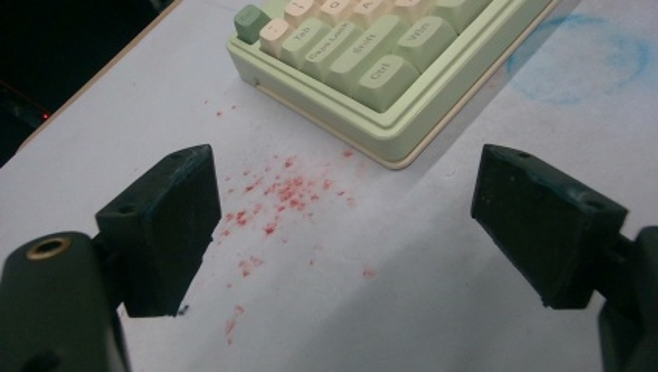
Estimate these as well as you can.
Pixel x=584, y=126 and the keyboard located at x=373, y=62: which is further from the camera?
keyboard located at x=373, y=62
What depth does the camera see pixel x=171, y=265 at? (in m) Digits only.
0.075
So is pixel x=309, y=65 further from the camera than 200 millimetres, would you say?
No.
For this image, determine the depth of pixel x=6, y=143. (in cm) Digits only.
130.3
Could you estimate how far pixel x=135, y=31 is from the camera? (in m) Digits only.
1.425
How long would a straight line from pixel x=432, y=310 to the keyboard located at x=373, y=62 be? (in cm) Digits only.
9.9
